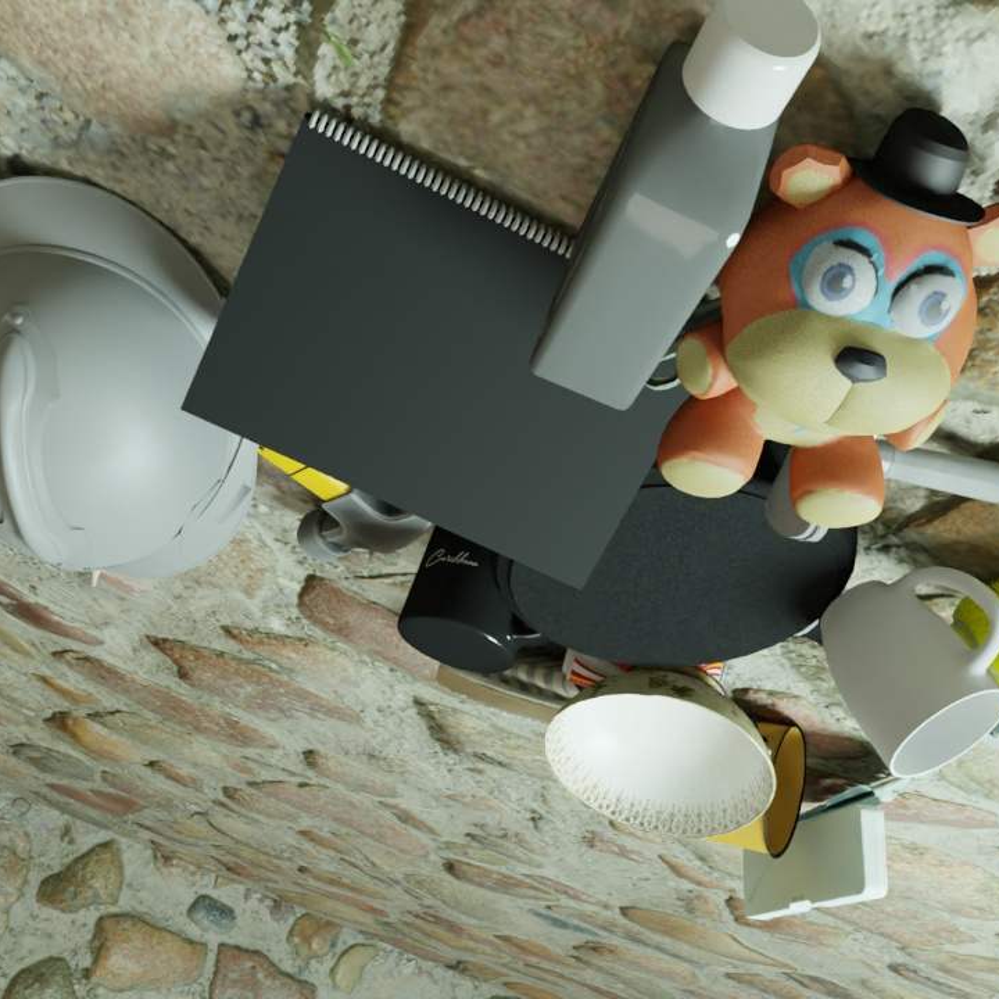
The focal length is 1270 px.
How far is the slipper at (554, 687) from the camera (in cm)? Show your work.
Opposite edges: (437, 670), (791, 727)
Actual size across the line of sight ~ 26.5 cm
Apparent size = sqrt((791 - 437)**2 + (727 - 670)**2) = 359 px
Depth = focal length * actual size / apparent size = 1270 * 26.5 / 359 = 93.7 cm
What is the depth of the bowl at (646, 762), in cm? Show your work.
Opposite edges: (545, 752), (769, 752)
Actual size across the line of sight ~ 14.3 cm
Apparent size = 769 - 545 = 224 px
Depth = focal length * actual size / apparent size = 1270 * 14.3 / 224 = 81.1 cm
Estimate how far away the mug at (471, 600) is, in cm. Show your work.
Opposite edges: (411, 585), (546, 643)
Actual size across the line of sight ~ 9.4 cm
Apparent size = sqrt((546 - 411)**2 + (643 - 585)**2) = 147 px
Depth = focal length * actual size / apparent size = 1270 * 9.4 / 147 = 81.2 cm
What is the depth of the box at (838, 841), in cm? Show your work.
Opposite edges: (746, 916), (915, 778)
Actual size across the line of sight ~ 17.2 cm
Apparent size = sqrt((915 - 746)**2 + (916 - 778)**2) = 218 px
Depth = focal length * actual size / apparent size = 1270 * 17.2 / 218 = 100.2 cm
